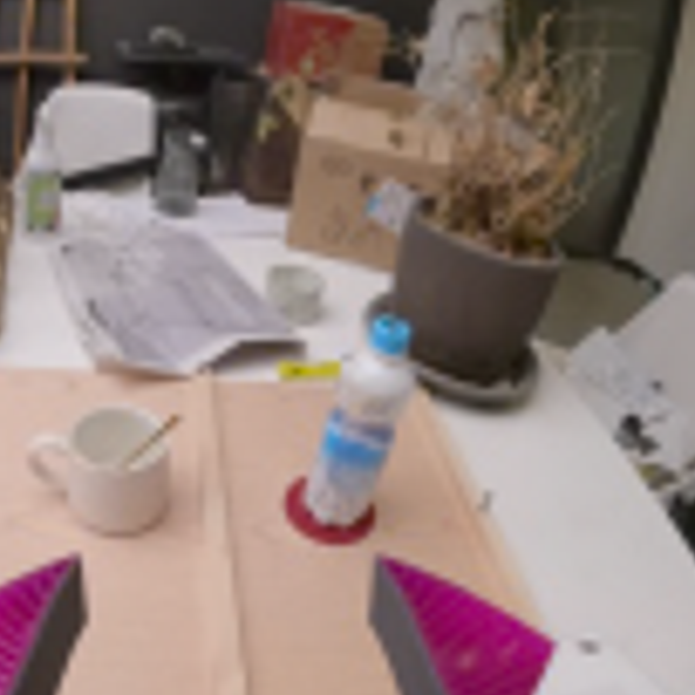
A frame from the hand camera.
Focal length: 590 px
### How much distance separates the camera from the surface at (691, 132)?
approximately 3.34 meters

### Depth ordering question: the surface at (677, 310) in front of the surface at (139, 51) relative to the camera?
yes

### Is distance camera to the surface at (201, 303) smaller than 1 meter?
yes

### In terms of distance from the camera, does the surface at (44, 85) exceed the surface at (248, 677)?
yes

### depth of the surface at (630, 207)
approximately 3.81 meters

### How far are the surface at (677, 310) and the surface at (44, 85) from each other?
approximately 2.50 meters

### How far is the surface at (248, 677) away from the surface at (201, 303)?
approximately 0.53 meters

